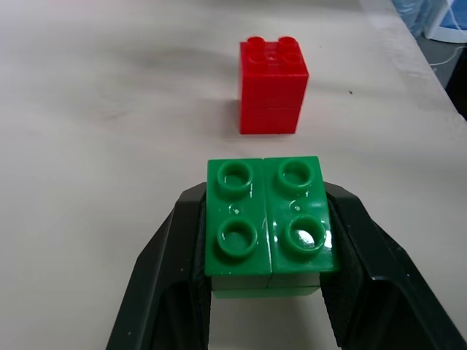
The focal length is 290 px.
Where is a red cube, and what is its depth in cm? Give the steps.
Position in the image: (272, 86)
Opposite edges: (274, 41), (274, 134)
Span in the image = 134 − 41 = 93 px
Real span ≈ 4.6 cm
Depth = focal length × real span ÷ span in the image = 290 × 4.6 ÷ 93 = 14.3 cm
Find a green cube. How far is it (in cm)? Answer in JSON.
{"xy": [268, 219], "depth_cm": 7.4}
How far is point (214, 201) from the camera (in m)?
0.08
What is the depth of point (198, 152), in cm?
14.3
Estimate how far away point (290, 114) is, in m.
0.14
